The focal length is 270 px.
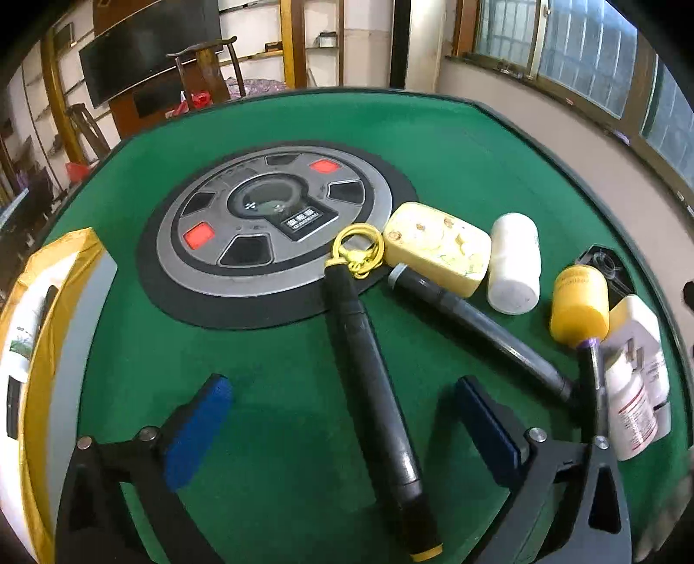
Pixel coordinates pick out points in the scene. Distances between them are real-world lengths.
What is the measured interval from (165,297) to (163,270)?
0.091ft

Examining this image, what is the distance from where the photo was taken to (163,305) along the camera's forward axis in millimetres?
143

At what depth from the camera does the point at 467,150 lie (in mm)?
269

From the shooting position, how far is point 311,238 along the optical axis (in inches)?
6.71

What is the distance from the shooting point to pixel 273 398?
11.5 centimetres

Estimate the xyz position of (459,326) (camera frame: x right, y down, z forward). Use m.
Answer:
(0.059, 0.014, 0.124)

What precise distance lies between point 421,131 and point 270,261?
284 millimetres

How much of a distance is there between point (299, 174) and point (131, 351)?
7.65 inches

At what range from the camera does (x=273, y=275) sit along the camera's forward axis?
0.504 feet

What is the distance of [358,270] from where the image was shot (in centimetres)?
14.9

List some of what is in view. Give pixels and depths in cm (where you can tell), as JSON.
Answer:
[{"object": "yellow ring", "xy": [357, 248]}, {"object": "green table", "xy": [268, 346], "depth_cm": 13.0}, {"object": "long black baton", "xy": [373, 391], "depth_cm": 10.1}]

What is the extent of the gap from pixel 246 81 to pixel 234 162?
5.842ft

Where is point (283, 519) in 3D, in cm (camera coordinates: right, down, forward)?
(-2.5, 9.4, 8.3)

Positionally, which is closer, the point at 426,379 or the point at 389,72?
the point at 426,379

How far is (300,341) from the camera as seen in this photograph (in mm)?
132

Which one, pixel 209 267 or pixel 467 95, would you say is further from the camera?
pixel 467 95

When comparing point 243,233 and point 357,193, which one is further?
point 357,193

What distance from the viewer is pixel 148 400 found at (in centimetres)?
10.9
